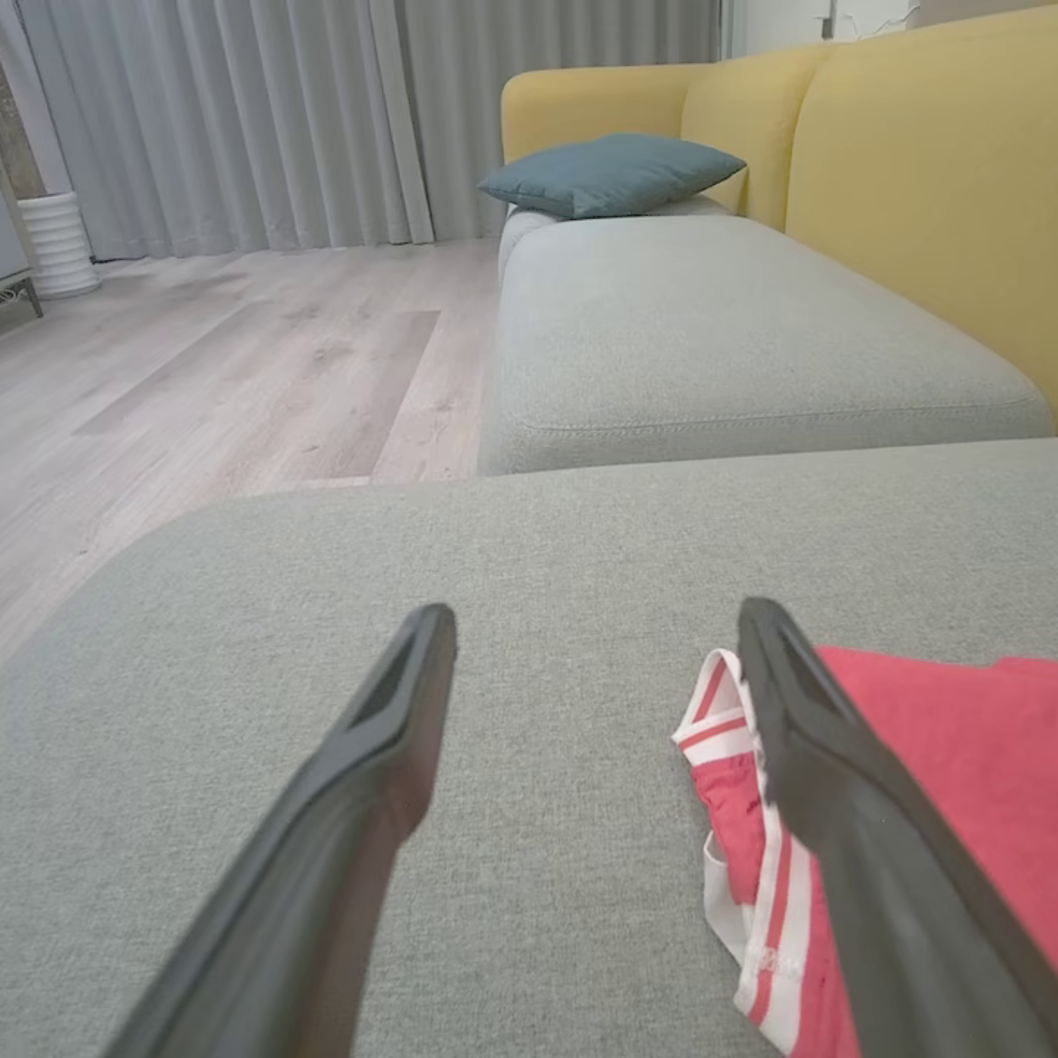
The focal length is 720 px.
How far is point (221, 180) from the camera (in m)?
3.334
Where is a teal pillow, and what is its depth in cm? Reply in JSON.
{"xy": [616, 174], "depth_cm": 158.8}
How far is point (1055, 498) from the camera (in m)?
0.408
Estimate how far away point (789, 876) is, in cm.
19.3
